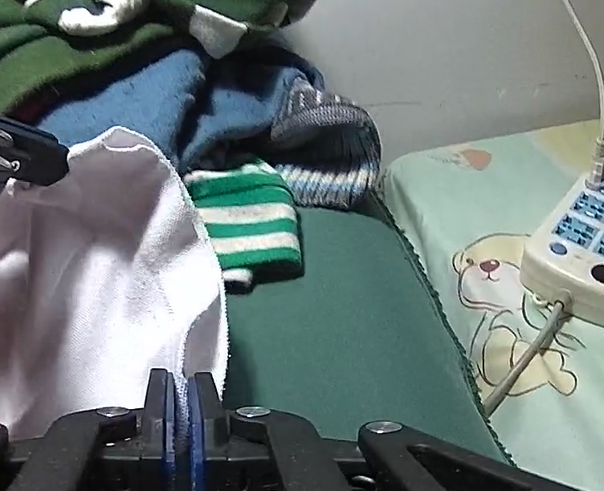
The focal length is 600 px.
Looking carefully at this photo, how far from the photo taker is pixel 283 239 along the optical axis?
0.985 ft

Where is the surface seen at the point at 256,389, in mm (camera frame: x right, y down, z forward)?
(-18, 60, 246)

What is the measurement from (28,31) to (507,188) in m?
0.451

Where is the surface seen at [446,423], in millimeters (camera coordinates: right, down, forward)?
(59, 69, 225)

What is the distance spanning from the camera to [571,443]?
1.126ft

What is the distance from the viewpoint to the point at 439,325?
0.943 ft

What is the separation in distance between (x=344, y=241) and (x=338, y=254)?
0.011 meters

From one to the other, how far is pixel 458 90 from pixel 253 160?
1.181 feet

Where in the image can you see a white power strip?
(596,245)

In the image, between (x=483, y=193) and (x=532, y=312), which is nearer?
(x=532, y=312)

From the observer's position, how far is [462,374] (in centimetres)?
25.8

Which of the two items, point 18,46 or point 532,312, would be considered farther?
point 532,312

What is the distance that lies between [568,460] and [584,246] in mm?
178

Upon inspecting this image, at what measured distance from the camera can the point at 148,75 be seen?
317 millimetres

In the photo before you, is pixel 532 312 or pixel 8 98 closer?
pixel 8 98

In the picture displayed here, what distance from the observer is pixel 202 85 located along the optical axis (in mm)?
347

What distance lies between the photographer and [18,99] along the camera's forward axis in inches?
10.58

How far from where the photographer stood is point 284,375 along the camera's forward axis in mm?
251
